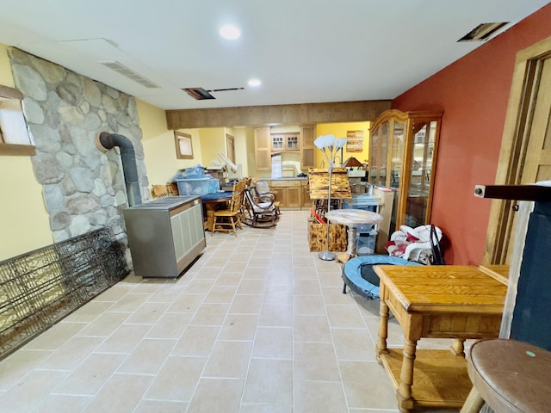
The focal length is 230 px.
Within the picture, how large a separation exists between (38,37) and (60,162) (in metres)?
1.10

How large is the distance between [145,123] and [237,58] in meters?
2.28

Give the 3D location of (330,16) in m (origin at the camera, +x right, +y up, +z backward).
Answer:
(0.38, 1.33, -1.58)

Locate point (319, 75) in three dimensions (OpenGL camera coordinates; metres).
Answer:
(0.53, 1.56, -2.69)

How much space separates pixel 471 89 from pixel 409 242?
1.67m

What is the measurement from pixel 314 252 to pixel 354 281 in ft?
4.56

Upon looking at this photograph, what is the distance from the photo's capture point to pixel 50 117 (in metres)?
2.23

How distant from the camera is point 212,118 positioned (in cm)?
420

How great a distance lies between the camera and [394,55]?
221 cm

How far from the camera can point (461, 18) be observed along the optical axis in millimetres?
1619

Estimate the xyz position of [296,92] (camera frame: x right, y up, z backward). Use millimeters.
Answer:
(312, 1685, -3336)

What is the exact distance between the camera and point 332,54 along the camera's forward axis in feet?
7.09

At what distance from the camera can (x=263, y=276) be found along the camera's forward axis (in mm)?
2756

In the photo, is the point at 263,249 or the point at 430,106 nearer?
the point at 430,106

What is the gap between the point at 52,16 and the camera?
1.52 metres

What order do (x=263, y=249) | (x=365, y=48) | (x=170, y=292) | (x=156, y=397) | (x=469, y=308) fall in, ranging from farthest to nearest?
(x=263, y=249) > (x=170, y=292) > (x=365, y=48) > (x=156, y=397) > (x=469, y=308)

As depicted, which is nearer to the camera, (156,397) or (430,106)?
(156,397)

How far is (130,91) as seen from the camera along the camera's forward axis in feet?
10.3

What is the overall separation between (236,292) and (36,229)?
1954 millimetres

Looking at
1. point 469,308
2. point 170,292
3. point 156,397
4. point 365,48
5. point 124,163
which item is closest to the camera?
point 469,308

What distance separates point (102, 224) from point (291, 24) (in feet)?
9.93

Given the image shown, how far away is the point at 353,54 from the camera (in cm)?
217

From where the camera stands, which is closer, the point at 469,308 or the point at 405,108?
the point at 469,308
